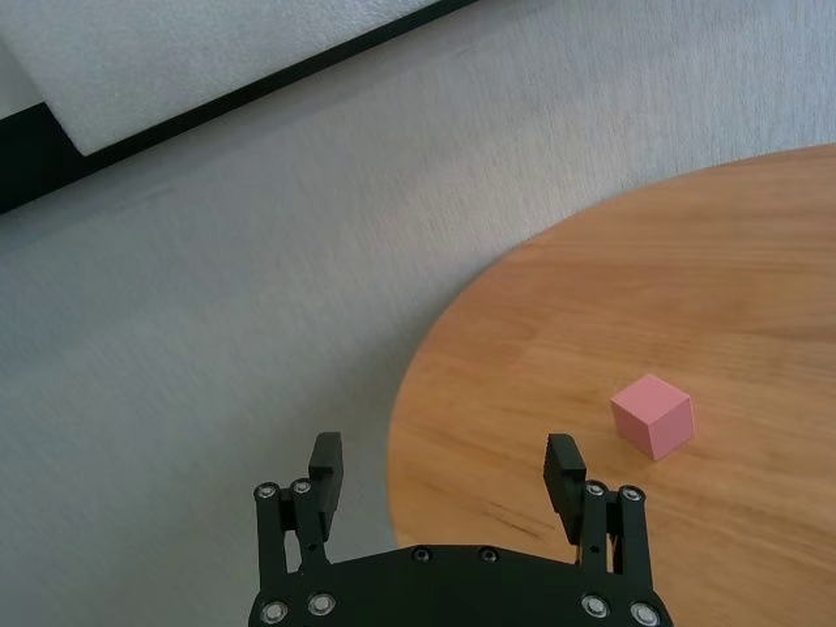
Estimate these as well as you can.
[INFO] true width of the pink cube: 1.7 inches.
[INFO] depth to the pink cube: 10.9 inches.
